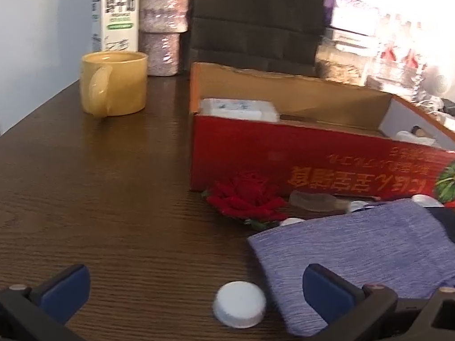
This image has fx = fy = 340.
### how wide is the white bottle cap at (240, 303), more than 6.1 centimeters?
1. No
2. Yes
1. No

